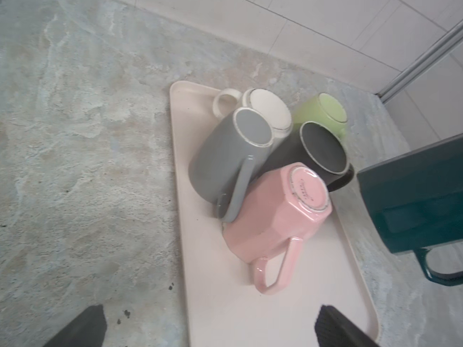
in the image, relative to the grey mug @ x=233, y=153, is the black mug @ x=311, y=146 left or right? -> Right.
Is a 13 centimetres forward movement of the gripper going to undershoot the grey mug @ x=233, y=153 with the fingertips? Answer yes or no. -> Yes.
Which direction on screen, down or up, brings the black mug @ x=311, y=146 to the tray @ x=252, y=331? -> Down.
As seen in this image, should the gripper go down or up to line up with the cream mug @ x=256, y=98? -> Up.
Determine whether the tray @ x=252, y=331 lies to the right or left of the gripper in image coordinates. -> Right.
When the grey mug @ x=233, y=153 is moved to the tray @ x=252, y=331, is the motion up or down in the image? -> Down.
Horizontally in the frame, is the cream mug @ x=256, y=98 to the right or left of the hand? -> Right.
Would advancing the gripper 20 centimetres along its pointing direction carry the fingertips beyond the point level with the cream mug @ x=256, y=98? Answer yes or no. -> No.
